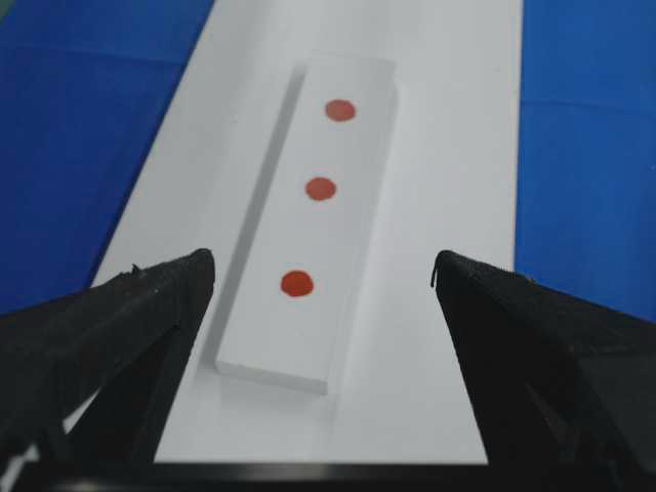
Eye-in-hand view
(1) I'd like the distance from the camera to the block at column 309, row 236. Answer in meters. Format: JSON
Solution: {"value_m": 0.343}
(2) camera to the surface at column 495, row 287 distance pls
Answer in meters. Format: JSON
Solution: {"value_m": 0.127}
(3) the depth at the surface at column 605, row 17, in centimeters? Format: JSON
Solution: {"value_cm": 47.3}
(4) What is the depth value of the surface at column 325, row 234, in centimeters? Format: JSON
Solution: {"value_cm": 34.3}
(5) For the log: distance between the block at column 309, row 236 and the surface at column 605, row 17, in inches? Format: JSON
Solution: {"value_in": 11.7}
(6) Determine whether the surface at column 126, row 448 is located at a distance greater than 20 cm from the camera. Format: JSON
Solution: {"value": false}
